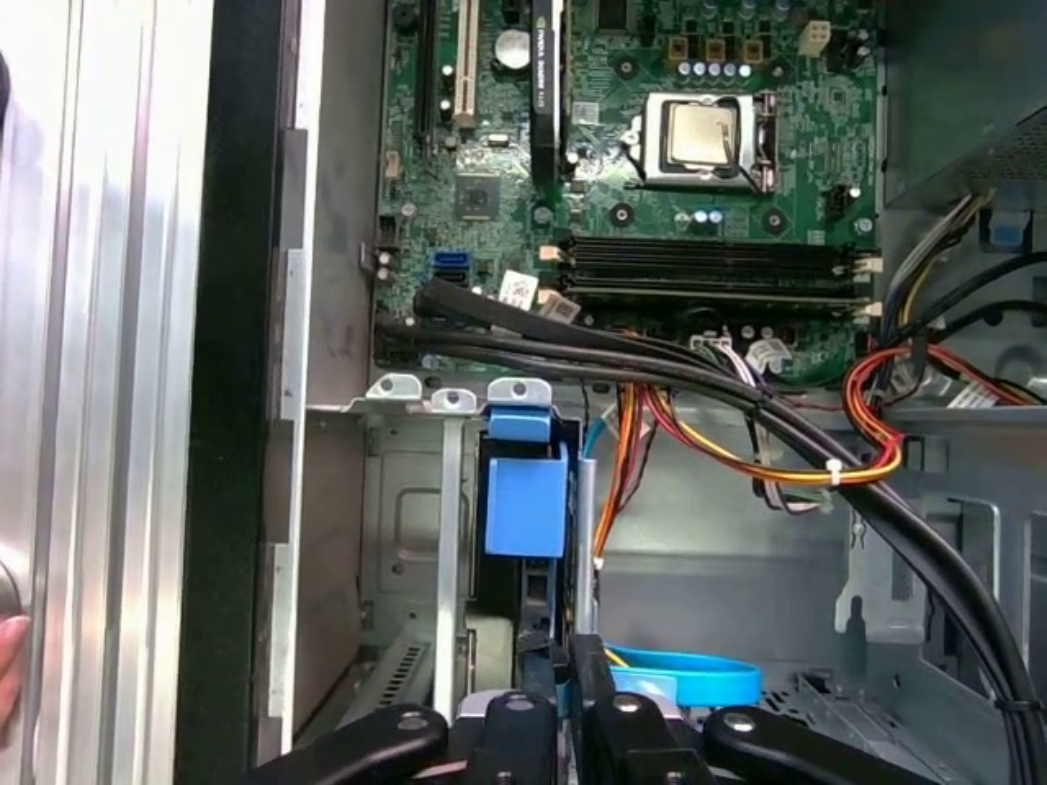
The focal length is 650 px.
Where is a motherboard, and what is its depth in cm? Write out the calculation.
Location: (651, 167)
Edges: (380, 192), (876, 192)
Apparent span = 876 − 380 = 496 px
Actual span ≈ 24.6 cm
Depth = focal length × actual span / apparent span = 650 × 24.6 / 496 = 32.2 cm
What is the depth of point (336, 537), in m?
0.279
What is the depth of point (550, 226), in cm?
32.0
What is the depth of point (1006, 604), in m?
0.219
